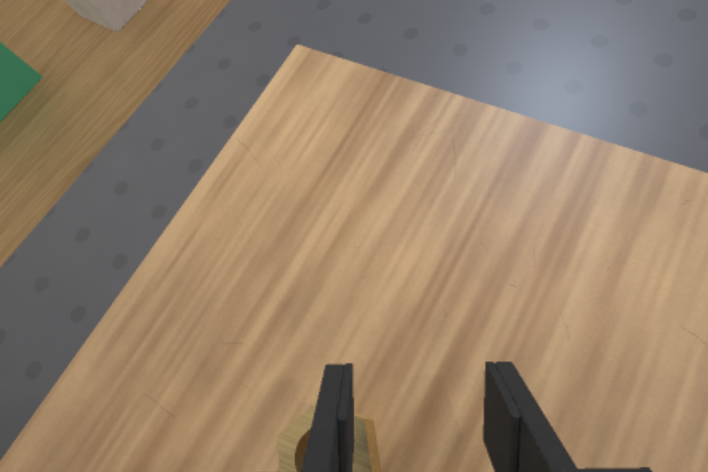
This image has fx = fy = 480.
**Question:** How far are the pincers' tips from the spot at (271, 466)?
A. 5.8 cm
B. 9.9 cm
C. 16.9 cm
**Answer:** A. 5.8 cm

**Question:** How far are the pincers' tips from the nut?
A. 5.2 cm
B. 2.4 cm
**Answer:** B. 2.4 cm

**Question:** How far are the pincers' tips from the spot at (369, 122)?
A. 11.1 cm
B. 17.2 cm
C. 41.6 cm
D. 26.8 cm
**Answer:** A. 11.1 cm

